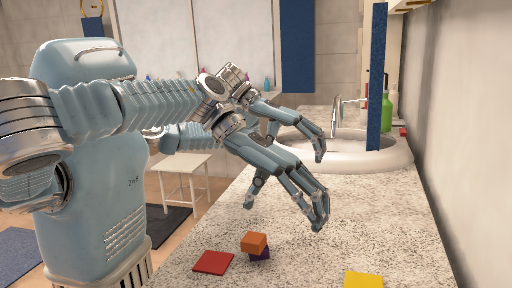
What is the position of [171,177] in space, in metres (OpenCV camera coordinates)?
(-0.933, 0.370, 3.734)

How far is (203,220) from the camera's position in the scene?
3.377 feet

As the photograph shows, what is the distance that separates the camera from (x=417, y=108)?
61.15 inches

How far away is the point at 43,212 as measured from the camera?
708mm

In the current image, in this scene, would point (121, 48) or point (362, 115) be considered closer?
point (121, 48)

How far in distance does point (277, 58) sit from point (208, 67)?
0.683 metres

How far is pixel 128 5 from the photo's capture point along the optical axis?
326.1 cm

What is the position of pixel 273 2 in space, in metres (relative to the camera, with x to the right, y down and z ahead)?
(0.147, -1.189, 2.841)

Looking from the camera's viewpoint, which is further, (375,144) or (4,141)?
(375,144)

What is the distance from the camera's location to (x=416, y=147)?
153.3 centimetres

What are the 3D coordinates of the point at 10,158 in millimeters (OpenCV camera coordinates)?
(-244, 14, 336)

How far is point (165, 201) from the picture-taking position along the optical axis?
2.872 meters

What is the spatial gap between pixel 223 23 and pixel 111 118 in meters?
2.833

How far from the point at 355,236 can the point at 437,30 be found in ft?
2.610

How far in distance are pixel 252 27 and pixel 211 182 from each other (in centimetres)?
159.9

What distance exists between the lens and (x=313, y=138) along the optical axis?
2.597ft

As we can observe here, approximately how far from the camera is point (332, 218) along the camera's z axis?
3.278 ft

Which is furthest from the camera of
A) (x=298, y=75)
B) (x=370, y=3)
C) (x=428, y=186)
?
(x=298, y=75)

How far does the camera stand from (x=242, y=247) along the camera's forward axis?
814 mm

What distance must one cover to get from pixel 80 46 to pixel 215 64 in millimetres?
2569

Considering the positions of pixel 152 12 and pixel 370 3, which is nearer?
pixel 370 3

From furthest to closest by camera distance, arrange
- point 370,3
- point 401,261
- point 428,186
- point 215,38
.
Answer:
point 215,38, point 370,3, point 428,186, point 401,261

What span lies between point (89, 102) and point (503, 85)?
26.40 inches
